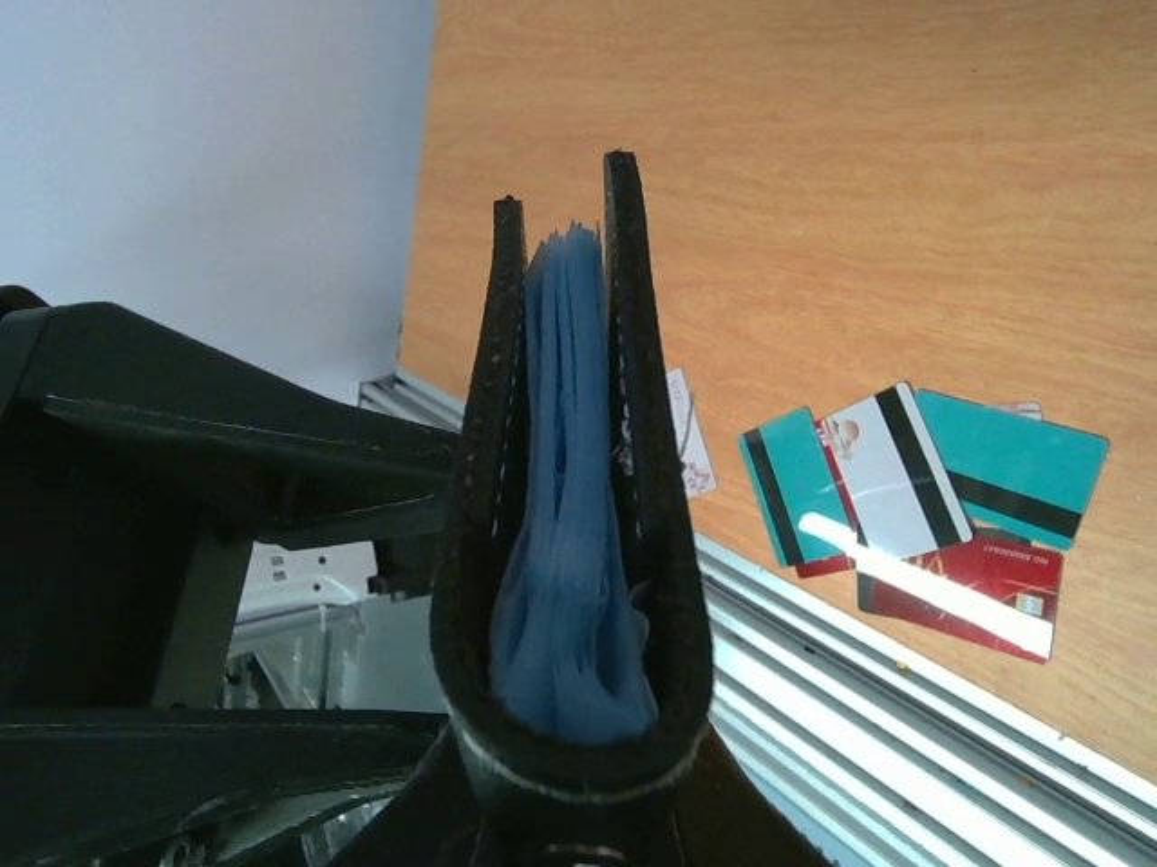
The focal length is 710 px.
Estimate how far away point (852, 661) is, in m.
0.400
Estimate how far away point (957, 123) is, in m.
0.340
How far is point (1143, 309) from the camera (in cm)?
29.1
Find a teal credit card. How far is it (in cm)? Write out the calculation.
Pixel: (1022, 474)
Edges: (986, 521), (1013, 416)
Apparent size = √((1013 − 986)² + (521 − 416)²) = 108 px
Real size ≈ 5.2 cm
Distance from the camera = focal length × real size / apparent size = 710 × 5.2 / 108 = 34.2 cm
